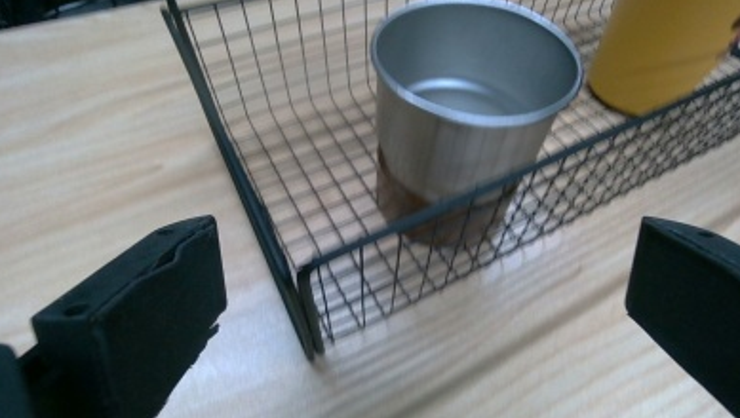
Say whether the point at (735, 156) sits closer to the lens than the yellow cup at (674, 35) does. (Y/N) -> N
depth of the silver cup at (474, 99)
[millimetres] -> 198 mm
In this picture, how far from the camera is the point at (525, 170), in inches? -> 4.9 in
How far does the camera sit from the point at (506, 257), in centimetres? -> 19.8 cm
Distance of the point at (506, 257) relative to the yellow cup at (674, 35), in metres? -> 0.145 m
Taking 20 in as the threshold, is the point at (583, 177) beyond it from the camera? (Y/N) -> N
